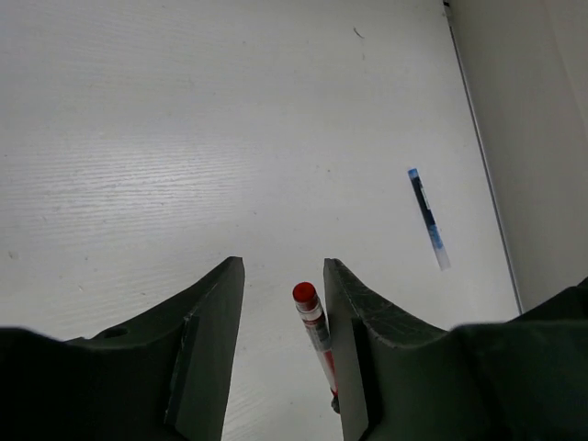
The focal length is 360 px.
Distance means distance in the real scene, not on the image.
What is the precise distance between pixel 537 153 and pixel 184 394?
0.714 meters

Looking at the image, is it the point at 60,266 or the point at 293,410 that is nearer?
the point at 60,266

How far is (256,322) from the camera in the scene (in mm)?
303

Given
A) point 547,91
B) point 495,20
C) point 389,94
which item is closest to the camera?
point 389,94

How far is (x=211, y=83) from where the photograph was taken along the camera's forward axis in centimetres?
31.4

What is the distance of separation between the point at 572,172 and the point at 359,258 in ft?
1.449

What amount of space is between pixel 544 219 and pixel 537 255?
6.8 centimetres

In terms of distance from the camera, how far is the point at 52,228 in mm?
227

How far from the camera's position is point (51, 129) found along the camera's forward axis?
235mm

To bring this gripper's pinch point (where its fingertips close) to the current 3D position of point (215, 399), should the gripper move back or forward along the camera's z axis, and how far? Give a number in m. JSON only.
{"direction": "back", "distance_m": 0.054}

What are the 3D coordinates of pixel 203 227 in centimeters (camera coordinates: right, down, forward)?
(-7.5, 0.1, 28.8)

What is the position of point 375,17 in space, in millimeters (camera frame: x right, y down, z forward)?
(107, -283, 486)

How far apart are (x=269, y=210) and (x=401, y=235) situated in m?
0.189

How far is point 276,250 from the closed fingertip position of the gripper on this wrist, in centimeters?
17.7

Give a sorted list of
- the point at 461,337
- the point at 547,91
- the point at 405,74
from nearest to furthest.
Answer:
the point at 461,337 < the point at 405,74 < the point at 547,91

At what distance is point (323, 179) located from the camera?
1.234 feet

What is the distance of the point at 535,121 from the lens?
23.92 inches

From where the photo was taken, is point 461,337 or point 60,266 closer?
point 461,337

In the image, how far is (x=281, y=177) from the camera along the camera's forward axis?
34.4 cm

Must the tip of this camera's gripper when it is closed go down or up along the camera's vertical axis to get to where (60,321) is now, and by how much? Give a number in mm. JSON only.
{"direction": "down", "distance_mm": 43}

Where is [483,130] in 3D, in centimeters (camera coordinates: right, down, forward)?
(35.0, -17.7, 66.6)

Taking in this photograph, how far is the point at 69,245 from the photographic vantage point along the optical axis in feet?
0.758

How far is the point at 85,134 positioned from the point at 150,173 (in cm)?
4.9

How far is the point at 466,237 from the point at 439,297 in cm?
12.1

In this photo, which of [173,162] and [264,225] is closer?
[173,162]

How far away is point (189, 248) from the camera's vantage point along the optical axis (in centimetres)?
27.9

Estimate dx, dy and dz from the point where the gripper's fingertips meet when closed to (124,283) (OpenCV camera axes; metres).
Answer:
(-0.113, 0.024, 0.098)
